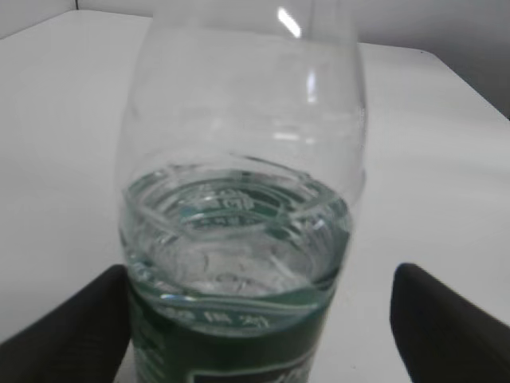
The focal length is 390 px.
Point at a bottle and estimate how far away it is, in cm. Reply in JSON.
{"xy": [199, 165], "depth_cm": 28.7}
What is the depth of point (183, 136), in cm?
32.3
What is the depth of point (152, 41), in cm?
52.2
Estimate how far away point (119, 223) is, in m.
0.22
